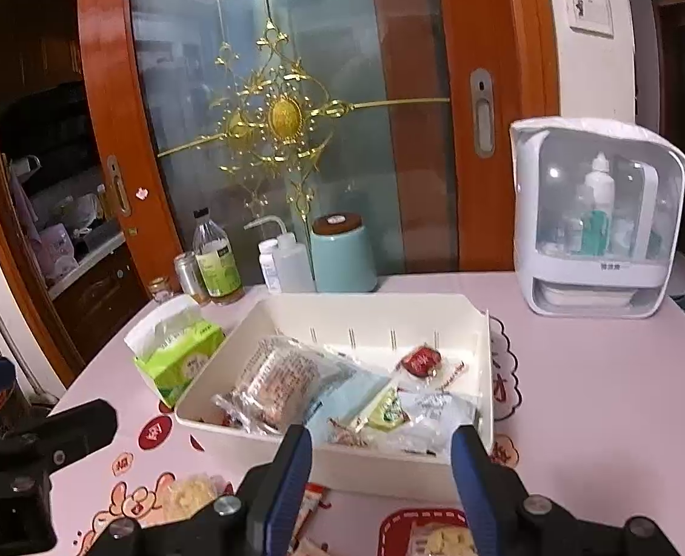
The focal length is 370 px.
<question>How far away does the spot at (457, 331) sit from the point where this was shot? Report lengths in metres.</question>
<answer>0.468 m or so.</answer>
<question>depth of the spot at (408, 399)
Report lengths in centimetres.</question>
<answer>About 37.4 cm from the camera.</answer>
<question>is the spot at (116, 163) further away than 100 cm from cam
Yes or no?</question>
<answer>no</answer>
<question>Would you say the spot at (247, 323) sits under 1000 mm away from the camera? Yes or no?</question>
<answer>yes</answer>
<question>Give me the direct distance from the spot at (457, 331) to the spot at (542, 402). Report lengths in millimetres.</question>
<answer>~146 mm</answer>
